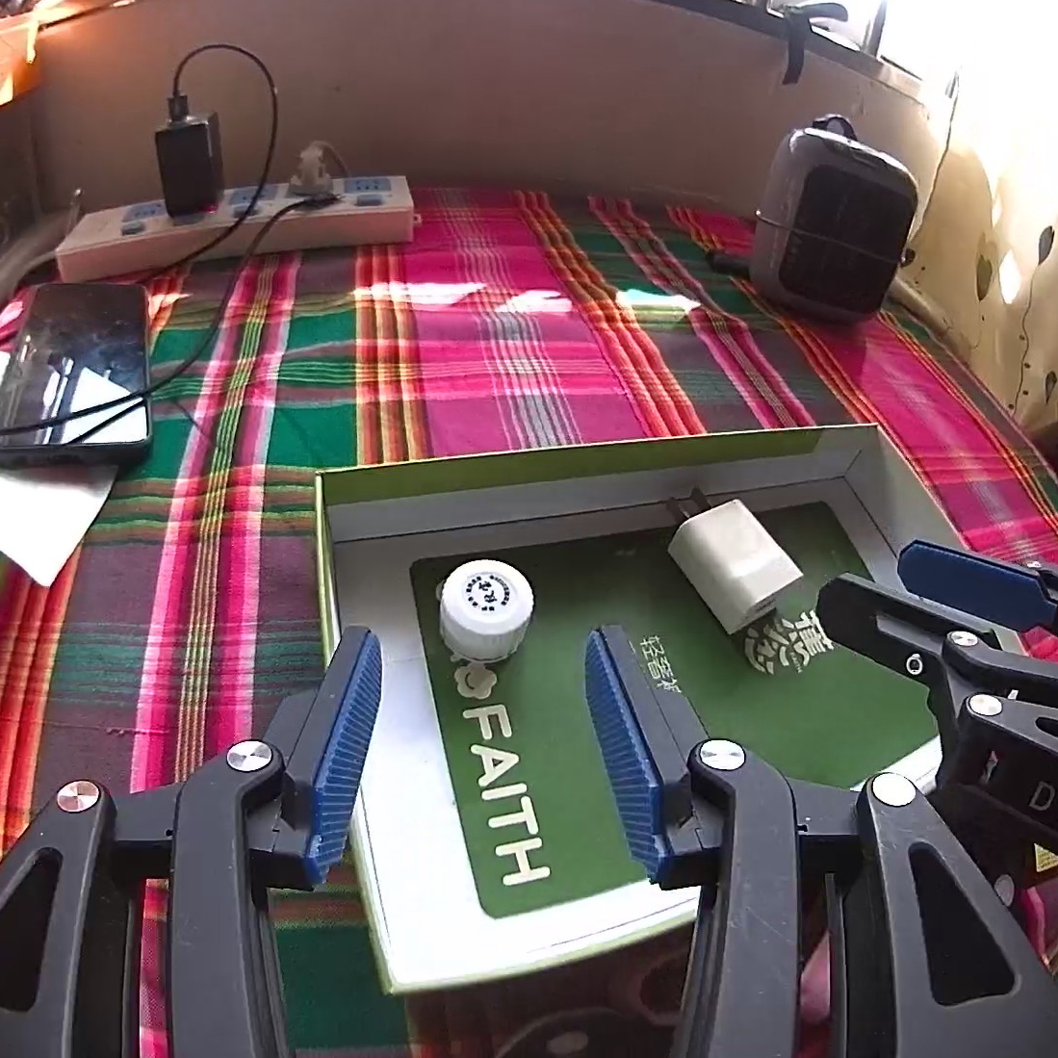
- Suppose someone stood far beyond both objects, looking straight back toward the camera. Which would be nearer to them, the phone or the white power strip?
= the white power strip
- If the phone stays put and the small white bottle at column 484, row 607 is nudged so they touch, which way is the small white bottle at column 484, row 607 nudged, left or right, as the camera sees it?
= left
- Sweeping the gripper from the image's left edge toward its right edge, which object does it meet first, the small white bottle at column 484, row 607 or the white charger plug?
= the small white bottle
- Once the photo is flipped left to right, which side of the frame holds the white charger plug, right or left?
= left
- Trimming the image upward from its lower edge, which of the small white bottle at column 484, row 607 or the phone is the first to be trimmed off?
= the small white bottle
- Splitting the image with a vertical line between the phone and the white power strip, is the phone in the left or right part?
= left
